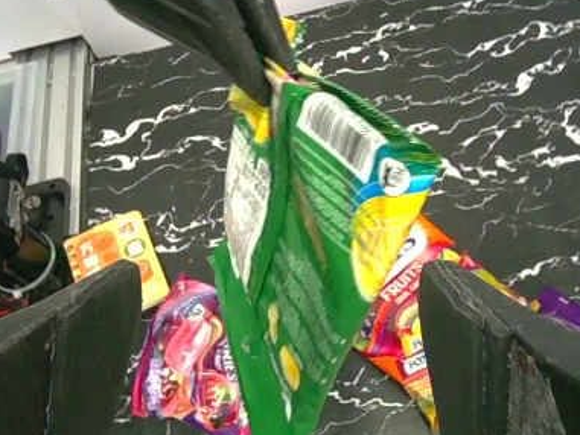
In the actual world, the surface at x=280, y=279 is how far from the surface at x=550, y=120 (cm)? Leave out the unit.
43.7
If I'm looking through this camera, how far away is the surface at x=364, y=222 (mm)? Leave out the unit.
188
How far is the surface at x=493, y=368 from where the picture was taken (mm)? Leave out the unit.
97
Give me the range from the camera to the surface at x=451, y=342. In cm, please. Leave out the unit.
12.2
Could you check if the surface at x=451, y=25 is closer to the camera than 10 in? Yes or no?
no
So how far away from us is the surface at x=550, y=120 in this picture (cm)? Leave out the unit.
57.7
